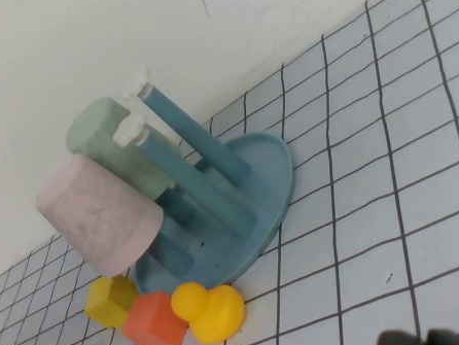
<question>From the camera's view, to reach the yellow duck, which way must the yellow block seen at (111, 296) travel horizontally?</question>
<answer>right</answer>
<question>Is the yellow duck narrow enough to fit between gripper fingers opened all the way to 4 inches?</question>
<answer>yes</answer>
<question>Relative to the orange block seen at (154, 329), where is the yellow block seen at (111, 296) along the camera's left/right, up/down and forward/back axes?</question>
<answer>left 1.3 inches, up 0.5 inches and forward 2.1 inches</answer>
